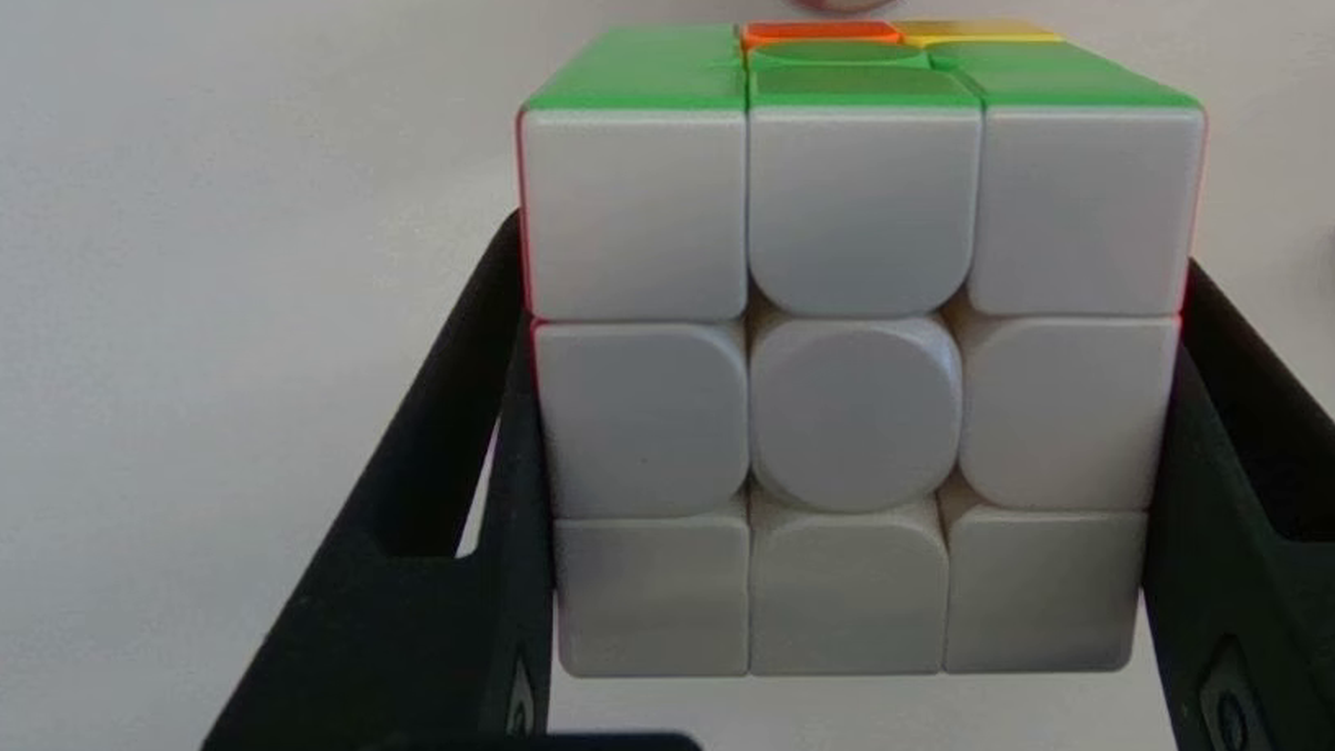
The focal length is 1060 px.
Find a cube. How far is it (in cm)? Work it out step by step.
Position in the image: (642, 396)
Edge pixels: (543, 421), (746, 416)
Span in the image = sqrt((746 - 543)**2 + (421 - 416)**2) = 203 px
Actual span ~ 1.9 cm
Distance from the camera = focal length * actual span / span in the image = 1060 * 1.9 / 203 = 9.9 cm
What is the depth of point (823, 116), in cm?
8.9
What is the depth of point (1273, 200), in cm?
32.5
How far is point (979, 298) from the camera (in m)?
0.096
